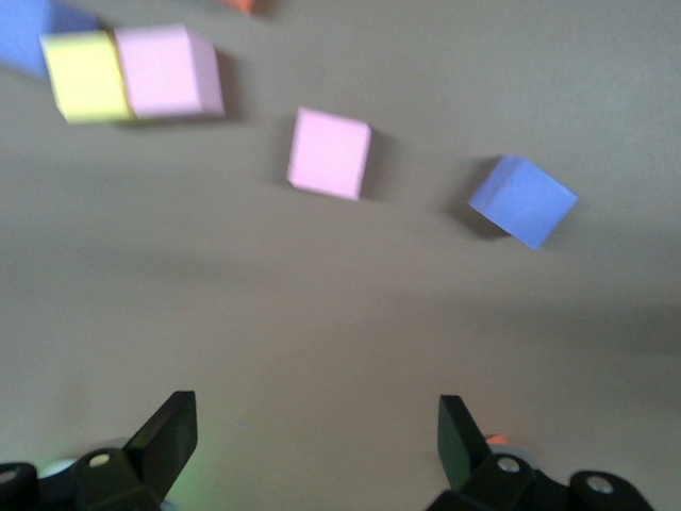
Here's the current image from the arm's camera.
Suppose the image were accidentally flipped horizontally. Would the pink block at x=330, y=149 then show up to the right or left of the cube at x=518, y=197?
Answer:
right
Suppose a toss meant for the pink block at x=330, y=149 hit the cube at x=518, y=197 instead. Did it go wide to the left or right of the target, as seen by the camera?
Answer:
right
